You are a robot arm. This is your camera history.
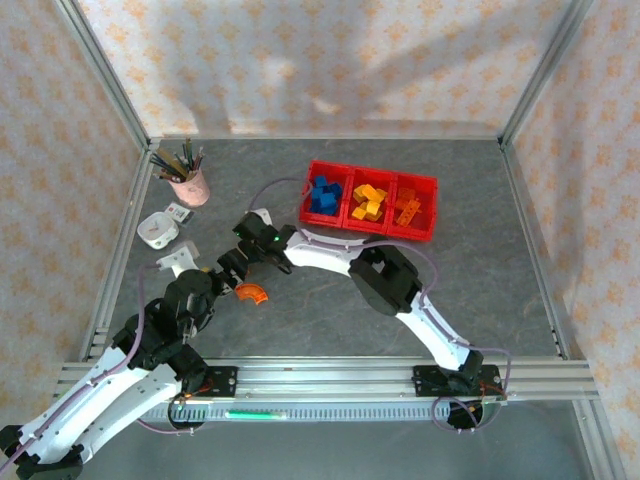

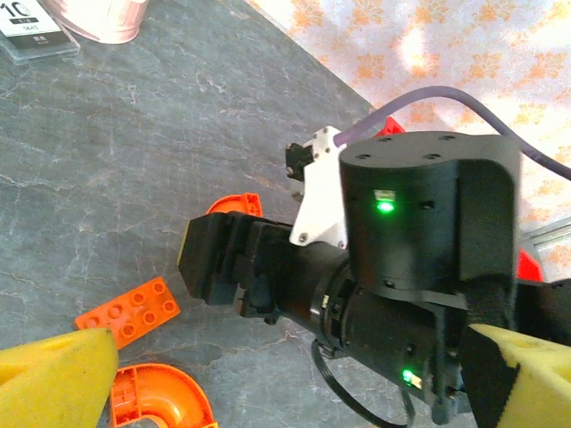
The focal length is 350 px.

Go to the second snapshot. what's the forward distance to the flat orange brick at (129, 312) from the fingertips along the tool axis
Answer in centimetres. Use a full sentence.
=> Projected onto the approach axis, the distance from the fingertips to the flat orange brick at (129, 312) comes to 11.8 cm.
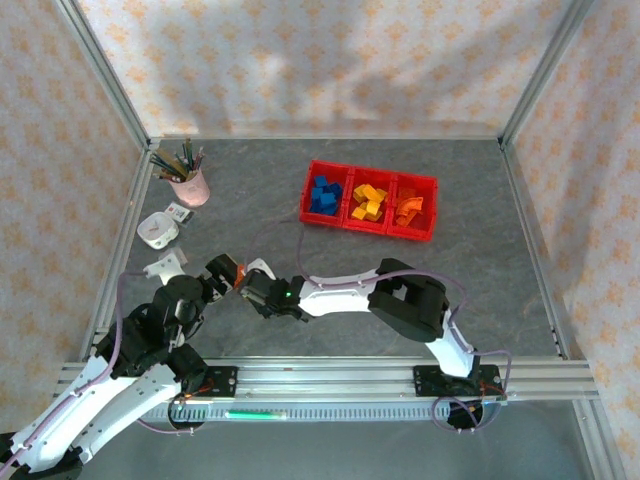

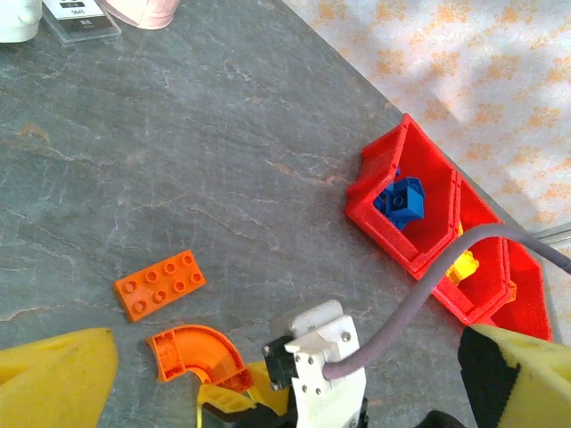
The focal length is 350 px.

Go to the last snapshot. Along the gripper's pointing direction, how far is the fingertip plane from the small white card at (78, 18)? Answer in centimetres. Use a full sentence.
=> Projected onto the approach axis, the distance from the fingertips to the small white card at (78, 18) comes to 28.1 cm.
